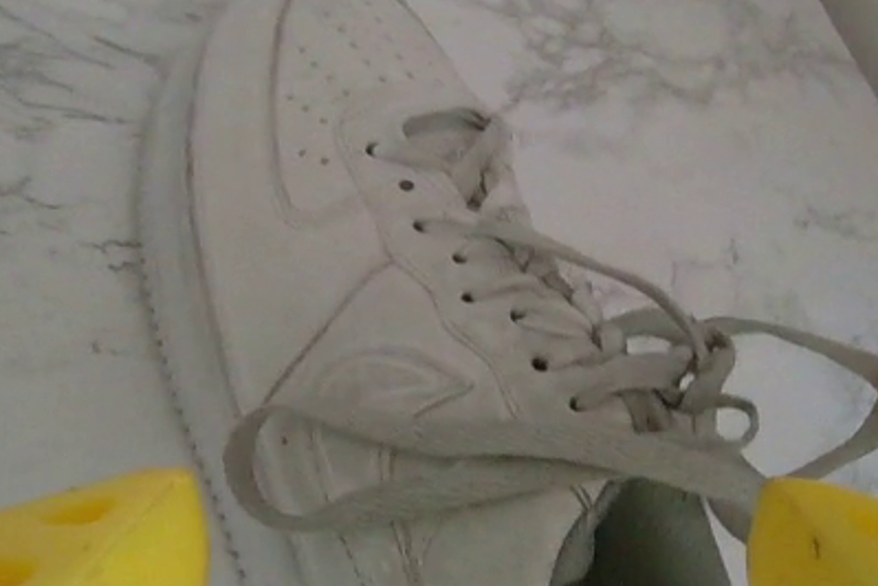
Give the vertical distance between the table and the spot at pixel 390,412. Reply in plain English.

It's 0.067 m up.

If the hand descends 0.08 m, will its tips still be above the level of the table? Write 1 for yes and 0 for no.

1

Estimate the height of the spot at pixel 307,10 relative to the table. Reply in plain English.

It's 0.049 m up.

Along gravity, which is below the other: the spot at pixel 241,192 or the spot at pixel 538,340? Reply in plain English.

It's the spot at pixel 241,192.

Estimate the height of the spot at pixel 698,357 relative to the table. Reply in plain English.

It's 0.109 m up.

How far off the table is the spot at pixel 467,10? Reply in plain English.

Its height is 0.000 m.

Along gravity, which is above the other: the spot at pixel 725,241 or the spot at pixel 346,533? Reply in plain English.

The spot at pixel 346,533 is higher.

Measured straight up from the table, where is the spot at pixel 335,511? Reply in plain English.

It's 0.058 m up.

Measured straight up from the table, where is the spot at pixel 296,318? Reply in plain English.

Its height is 0.048 m.

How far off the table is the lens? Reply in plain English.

It's 0.219 m up.

